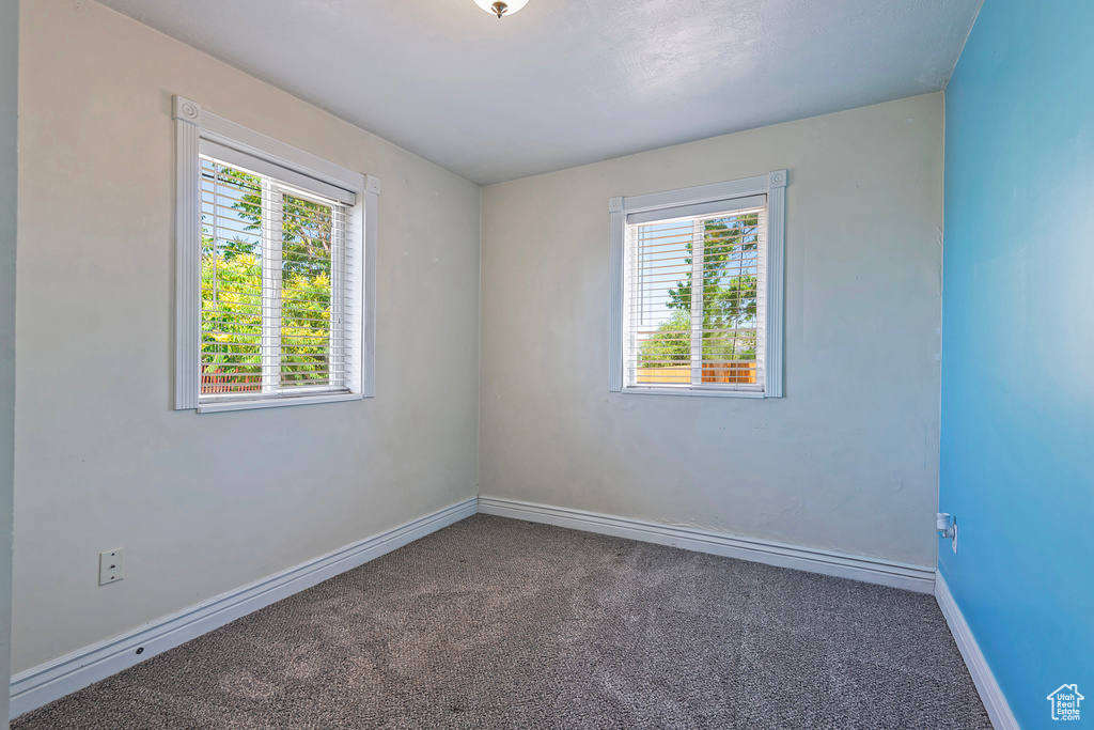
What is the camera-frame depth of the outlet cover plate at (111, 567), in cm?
197.9
